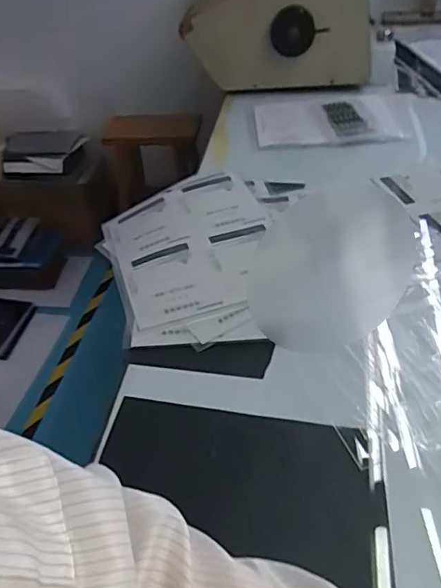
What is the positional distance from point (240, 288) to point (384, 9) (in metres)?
1.49

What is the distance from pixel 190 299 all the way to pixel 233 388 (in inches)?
6.88

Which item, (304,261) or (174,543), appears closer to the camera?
(174,543)

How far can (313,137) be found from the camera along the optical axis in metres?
1.18

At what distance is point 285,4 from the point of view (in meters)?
1.30

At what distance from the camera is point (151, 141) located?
1900mm

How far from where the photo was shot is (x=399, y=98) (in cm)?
144.8

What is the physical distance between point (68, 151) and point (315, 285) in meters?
1.71

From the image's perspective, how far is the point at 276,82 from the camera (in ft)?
4.65

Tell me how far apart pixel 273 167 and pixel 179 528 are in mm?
1028

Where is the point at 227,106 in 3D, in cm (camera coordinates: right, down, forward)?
(1.8, -46.6, 141.3)

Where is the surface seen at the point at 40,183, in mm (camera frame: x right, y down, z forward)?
(-781, -472, 2379)

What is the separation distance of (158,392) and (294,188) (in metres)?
0.54

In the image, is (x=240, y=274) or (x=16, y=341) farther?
(x=16, y=341)

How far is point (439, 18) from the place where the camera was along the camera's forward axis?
1.83 meters

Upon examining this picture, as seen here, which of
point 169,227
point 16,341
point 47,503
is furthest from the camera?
point 16,341

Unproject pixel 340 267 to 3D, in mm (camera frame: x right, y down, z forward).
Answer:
(178, -37, 808)

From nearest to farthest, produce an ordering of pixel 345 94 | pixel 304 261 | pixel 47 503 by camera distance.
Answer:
pixel 47 503 → pixel 304 261 → pixel 345 94

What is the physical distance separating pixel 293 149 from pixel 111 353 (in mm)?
1061

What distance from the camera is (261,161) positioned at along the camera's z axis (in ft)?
3.92

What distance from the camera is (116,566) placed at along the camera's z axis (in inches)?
8.77

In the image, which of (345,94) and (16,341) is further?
(16,341)

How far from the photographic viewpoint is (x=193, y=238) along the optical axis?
927 mm
